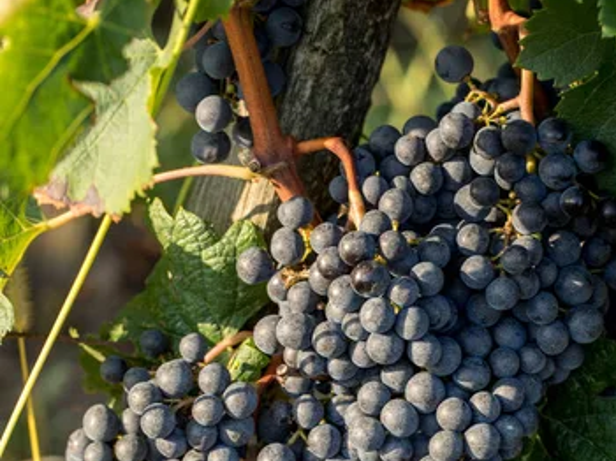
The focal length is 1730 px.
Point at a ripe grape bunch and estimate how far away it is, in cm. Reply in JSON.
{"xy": [347, 400], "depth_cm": 59.2}
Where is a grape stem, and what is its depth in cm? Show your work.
Pixel: (208, 173)
Edge pixels: (152, 178), (264, 173)
Apparent size = sqrt((264 - 152)^2 + (178 - 173)^2) = 112 px
True size: about 4.0 cm
Distance = focal length * true size / apparent size = 1730 * 4.0 / 112 = 61.8 cm
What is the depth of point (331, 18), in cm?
62.0
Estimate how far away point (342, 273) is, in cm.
57.3
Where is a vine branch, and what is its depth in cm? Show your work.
Pixel: (261, 106)
Edge pixels: (233, 7), (289, 197)
Apparent size = sqrt((289 - 233)^2 + (197 - 7)^2) = 198 px
True size: about 6.9 cm
Distance = focal length * true size / apparent size = 1730 * 6.9 / 198 = 60.3 cm
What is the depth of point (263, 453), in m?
0.592
